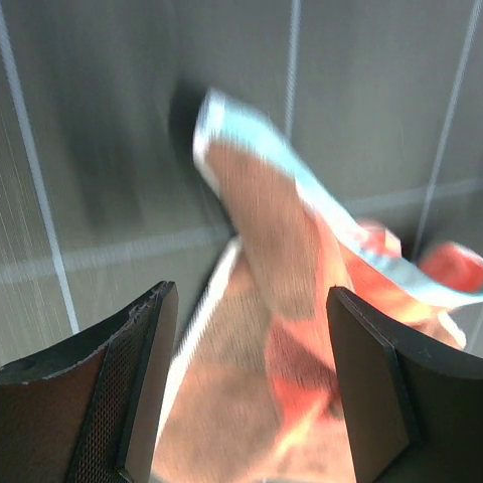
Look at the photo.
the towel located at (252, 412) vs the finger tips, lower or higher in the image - lower
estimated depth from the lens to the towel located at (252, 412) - 24.3 centimeters
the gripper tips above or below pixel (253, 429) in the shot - above
